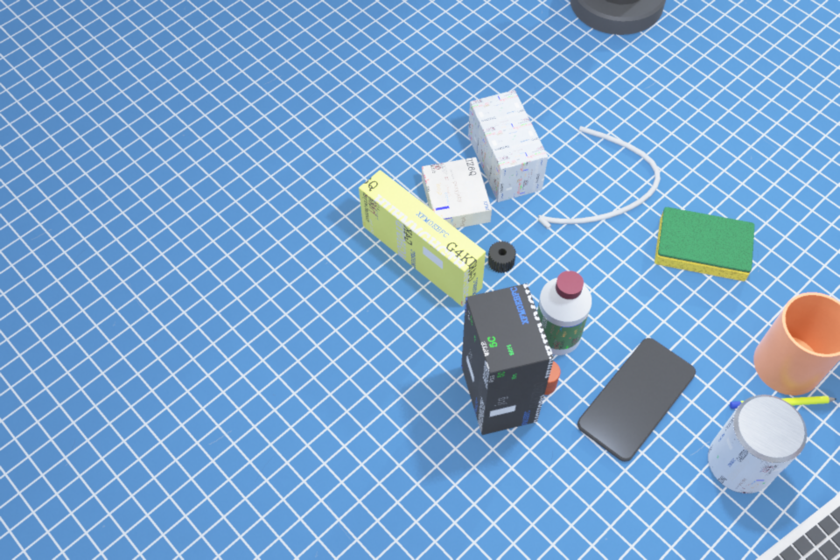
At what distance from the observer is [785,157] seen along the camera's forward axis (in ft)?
4.09

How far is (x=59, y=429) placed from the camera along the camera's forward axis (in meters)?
1.06

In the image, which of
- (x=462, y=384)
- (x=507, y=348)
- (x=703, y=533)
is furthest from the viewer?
(x=462, y=384)

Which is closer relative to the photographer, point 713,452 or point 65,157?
point 713,452

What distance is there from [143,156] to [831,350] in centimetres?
91.8

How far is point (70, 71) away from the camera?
1.34 meters

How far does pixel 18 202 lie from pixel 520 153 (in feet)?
2.20

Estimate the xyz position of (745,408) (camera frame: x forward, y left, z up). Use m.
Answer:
(0.945, -0.338, -0.133)

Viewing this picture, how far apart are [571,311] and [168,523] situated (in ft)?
1.65

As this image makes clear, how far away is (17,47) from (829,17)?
1226 millimetres

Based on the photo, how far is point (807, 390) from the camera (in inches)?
41.84

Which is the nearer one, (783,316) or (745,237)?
(783,316)

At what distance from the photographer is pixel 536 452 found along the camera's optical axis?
103.8cm

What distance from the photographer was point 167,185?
1.24 m

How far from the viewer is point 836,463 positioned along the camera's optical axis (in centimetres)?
102.7

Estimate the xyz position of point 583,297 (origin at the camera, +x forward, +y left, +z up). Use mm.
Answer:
(1022, -183, -20)

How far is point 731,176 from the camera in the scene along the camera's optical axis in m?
1.23

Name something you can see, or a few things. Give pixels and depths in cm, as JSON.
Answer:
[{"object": "can", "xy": [757, 444], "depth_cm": 92.5}]
